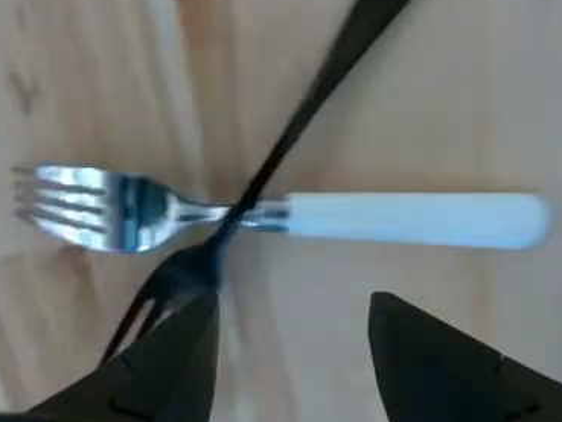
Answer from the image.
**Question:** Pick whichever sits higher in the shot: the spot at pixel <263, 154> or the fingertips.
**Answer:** the spot at pixel <263, 154>

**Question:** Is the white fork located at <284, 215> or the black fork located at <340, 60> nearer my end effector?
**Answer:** white fork

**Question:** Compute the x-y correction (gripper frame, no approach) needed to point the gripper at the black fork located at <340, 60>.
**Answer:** 1.4 cm right, 5.3 cm up

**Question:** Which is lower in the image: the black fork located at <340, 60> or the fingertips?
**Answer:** the fingertips

